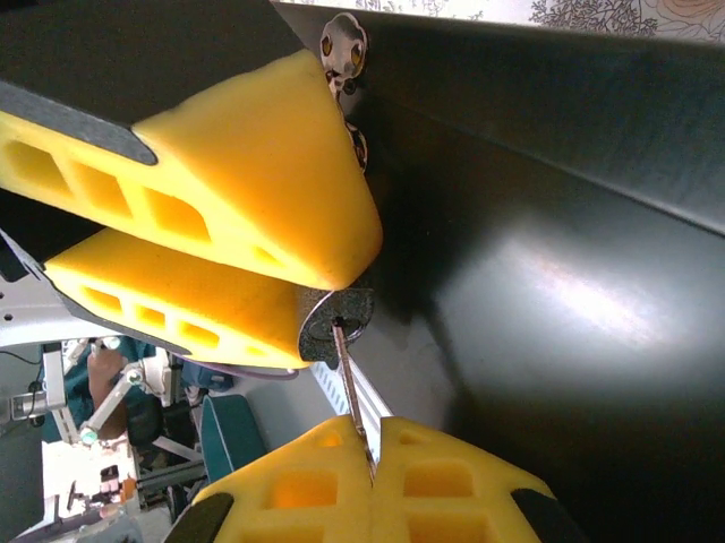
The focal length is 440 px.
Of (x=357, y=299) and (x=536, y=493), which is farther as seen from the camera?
(x=357, y=299)

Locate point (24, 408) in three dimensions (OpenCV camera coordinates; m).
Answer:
(-0.625, 0.253, 0.801)

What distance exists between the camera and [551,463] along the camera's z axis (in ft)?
0.219

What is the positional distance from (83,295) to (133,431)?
2.021 metres

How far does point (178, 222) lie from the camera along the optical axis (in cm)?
7.3

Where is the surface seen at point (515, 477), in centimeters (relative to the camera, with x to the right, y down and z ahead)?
(2.3, 3.1, 6.6)

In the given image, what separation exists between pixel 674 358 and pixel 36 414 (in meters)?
1.031

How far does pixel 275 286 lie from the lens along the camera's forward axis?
105 mm

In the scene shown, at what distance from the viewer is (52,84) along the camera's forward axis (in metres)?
0.057

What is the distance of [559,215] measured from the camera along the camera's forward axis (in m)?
0.061

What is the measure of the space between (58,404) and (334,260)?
3.203 ft

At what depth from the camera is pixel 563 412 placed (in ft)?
0.210

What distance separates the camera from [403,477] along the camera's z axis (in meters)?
0.068

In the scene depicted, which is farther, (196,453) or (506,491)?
(196,453)

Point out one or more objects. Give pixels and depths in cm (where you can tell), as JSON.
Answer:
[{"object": "key", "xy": [352, 390]}, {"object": "padlock", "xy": [337, 316], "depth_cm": 8.7}]

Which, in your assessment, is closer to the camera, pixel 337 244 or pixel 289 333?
pixel 337 244

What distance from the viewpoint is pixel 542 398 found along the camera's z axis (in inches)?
2.62

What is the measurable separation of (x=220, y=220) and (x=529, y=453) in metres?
0.061
